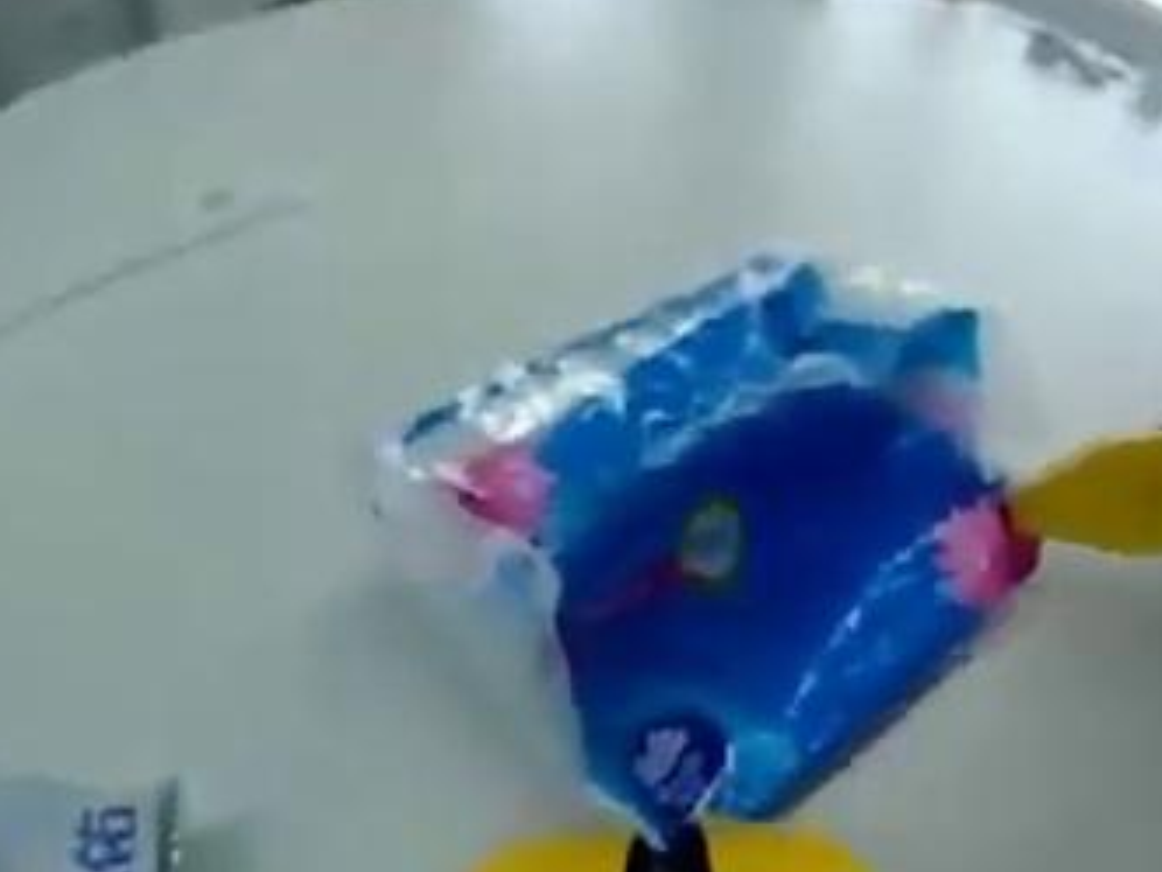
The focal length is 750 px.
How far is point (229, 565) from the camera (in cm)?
16.2
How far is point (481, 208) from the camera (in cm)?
28.4
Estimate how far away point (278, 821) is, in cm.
12.4
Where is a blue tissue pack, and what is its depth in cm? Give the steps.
Pixel: (722, 513)
Edge pixels: (599, 329), (909, 700)
Apparent size = √((909 − 599)² + (700 − 329)²) = 483 px
True size ≈ 10.6 cm
Depth = focal length × true size ÷ apparent size = 750 × 10.6 ÷ 483 = 16.5 cm
